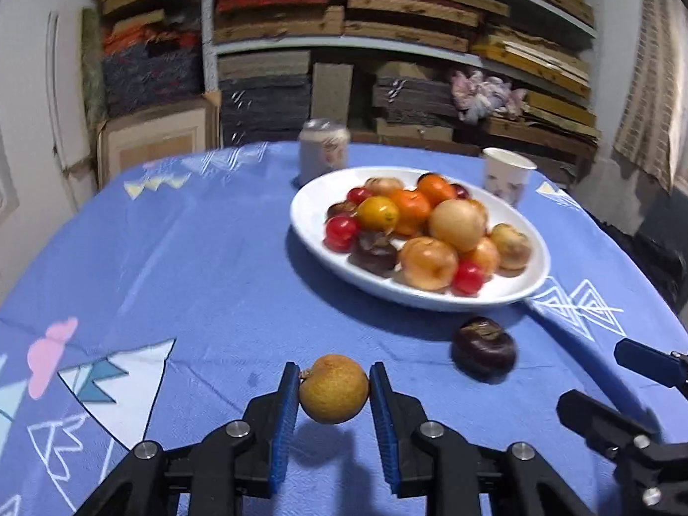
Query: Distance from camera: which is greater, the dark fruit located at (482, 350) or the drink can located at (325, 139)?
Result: the drink can
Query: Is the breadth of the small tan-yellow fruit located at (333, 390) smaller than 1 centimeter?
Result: no
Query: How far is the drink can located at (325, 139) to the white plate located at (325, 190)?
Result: about 7.3 centimeters
